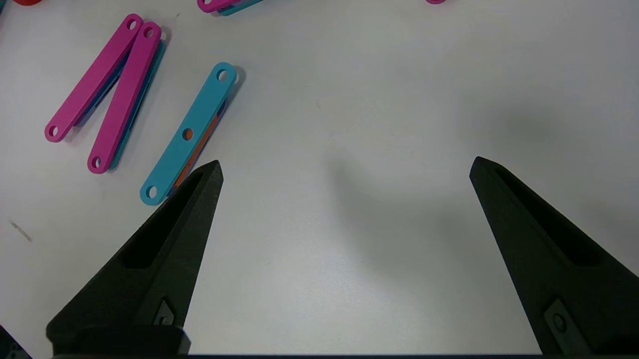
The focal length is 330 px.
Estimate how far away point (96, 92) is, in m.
0.267
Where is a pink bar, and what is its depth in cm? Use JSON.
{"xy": [147, 39], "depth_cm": 25.7}
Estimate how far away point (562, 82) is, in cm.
19.0
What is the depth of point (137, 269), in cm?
7.4
